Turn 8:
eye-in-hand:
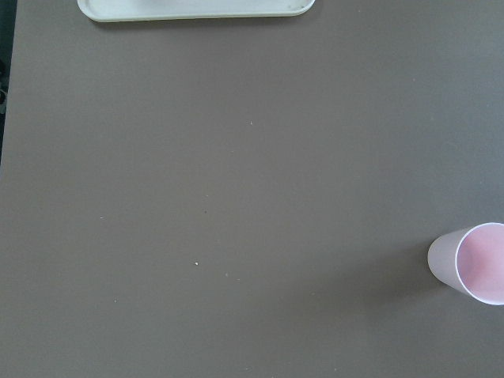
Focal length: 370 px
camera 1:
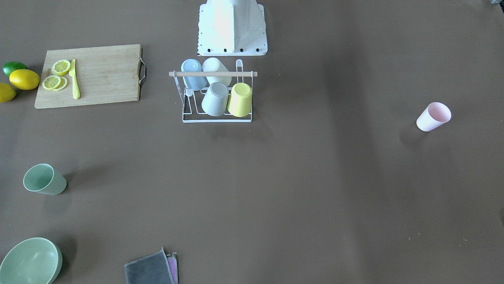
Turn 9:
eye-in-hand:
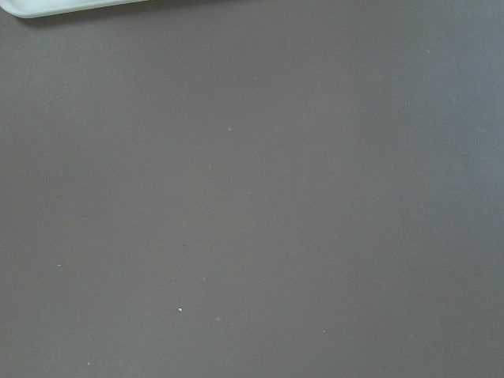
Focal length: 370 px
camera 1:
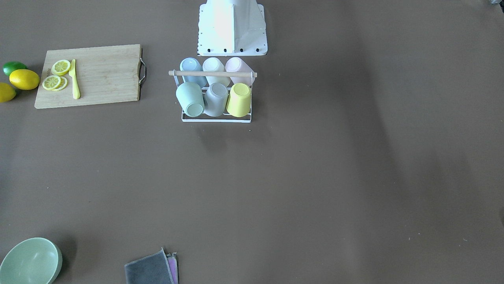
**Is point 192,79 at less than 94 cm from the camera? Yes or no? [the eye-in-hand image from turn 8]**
Yes

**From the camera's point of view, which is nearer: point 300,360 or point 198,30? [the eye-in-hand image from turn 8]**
Looking at point 300,360 and point 198,30, what sits nearer the lens is point 300,360.

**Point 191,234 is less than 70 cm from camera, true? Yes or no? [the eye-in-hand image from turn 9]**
Yes

